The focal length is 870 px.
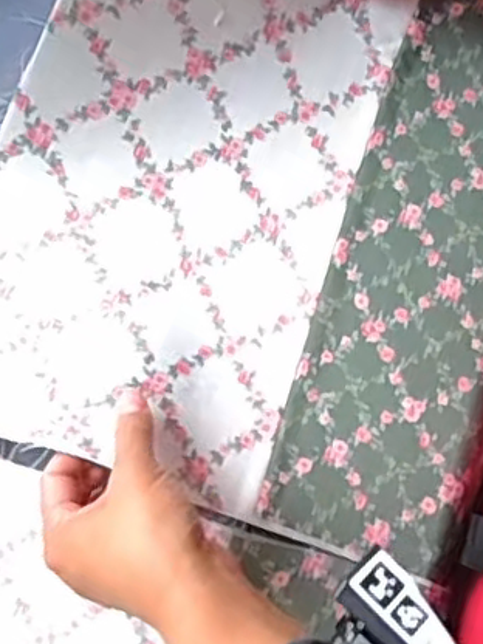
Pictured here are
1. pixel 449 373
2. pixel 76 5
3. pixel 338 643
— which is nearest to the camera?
pixel 338 643

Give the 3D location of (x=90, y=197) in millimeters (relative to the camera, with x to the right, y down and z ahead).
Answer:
(-90, -75, 524)

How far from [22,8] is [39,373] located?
236 millimetres

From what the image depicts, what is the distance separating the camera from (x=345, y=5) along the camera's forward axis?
1.777 ft

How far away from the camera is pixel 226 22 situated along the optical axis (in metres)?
0.518

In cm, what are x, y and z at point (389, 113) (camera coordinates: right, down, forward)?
(9.6, -13.5, 55.5)

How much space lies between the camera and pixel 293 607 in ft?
1.671

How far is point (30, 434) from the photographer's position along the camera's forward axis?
468 millimetres

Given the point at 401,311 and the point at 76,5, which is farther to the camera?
the point at 401,311

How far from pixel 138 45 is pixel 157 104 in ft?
0.119

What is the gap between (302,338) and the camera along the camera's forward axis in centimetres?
53.1

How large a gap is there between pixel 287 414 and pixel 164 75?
0.706 ft

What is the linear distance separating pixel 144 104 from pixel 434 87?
190 millimetres

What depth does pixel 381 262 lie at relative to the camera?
540mm

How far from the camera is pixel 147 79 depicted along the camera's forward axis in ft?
1.697

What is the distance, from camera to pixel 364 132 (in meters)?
0.549

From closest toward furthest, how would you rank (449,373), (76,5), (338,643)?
(338,643)
(76,5)
(449,373)

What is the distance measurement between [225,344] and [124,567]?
0.160 metres

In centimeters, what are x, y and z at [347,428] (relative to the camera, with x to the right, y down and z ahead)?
(6.3, 6.2, 52.4)

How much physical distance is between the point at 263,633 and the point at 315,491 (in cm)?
14.1

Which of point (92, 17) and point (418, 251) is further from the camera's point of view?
point (418, 251)

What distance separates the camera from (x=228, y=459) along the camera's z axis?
1.654ft
